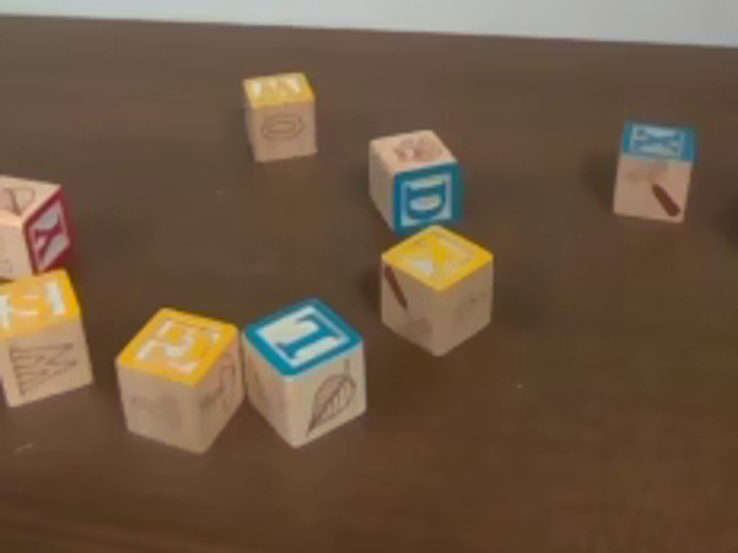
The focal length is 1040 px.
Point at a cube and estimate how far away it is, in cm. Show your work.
Pixel: (300, 348)
Endpoints: (277, 312), (335, 428)
Span in pixels = sqrt((335 - 277)^2 + (428 - 312)^2) = 130 px
Physical span ≈ 4.3 cm
Distance from the camera = focal length * physical span / span in pixels = 1040 * 4.3 / 130 = 34.4 cm
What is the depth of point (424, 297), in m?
0.366
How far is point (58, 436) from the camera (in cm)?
34.2
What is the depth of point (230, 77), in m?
0.589
